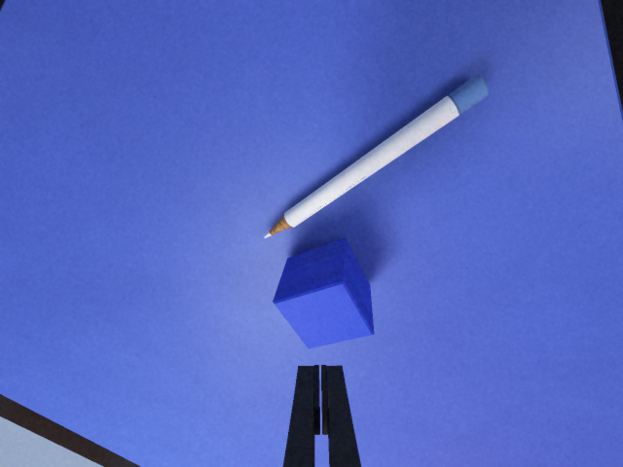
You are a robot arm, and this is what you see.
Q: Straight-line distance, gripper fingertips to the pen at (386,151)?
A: 113 mm
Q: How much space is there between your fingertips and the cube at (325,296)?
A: 41 mm
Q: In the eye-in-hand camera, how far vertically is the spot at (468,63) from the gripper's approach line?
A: 129 mm up
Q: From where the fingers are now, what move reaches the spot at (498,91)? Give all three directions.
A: 84 mm to the right; 117 mm up; 59 mm forward
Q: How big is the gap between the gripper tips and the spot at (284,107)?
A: 134 mm
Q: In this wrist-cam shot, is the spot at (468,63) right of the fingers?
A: yes
